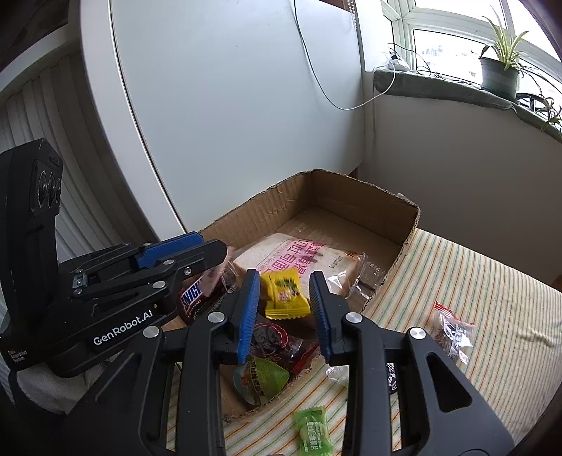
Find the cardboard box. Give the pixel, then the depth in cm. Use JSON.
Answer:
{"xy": [351, 196], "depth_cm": 26.9}

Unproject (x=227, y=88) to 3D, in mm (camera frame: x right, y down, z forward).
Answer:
(-78, -190, 259)

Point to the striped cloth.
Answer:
(474, 298)

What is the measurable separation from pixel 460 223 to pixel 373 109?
18.31 inches

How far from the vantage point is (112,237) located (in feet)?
1.018

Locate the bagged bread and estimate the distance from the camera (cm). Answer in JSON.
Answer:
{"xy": [298, 256], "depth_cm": 19.1}

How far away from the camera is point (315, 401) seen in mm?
128

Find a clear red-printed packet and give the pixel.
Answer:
(451, 333)

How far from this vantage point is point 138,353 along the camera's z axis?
52 millimetres

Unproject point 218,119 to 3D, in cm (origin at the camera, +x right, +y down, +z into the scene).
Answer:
(-8.9, -14.3, 27.1)

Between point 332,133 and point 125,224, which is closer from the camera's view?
point 125,224

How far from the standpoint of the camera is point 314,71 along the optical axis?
1.188 ft

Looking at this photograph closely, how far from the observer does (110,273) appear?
117 millimetres

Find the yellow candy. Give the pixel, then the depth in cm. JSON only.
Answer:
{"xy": [285, 293], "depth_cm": 14.5}

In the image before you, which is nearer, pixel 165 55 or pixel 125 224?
pixel 165 55

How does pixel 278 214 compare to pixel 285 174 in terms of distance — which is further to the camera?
pixel 285 174

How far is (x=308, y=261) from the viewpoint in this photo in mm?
184

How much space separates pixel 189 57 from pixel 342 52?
41.7cm

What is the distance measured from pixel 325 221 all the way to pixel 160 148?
0.776 feet

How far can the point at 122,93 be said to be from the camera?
155 millimetres

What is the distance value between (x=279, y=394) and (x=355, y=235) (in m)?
0.208

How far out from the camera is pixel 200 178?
28.6 centimetres
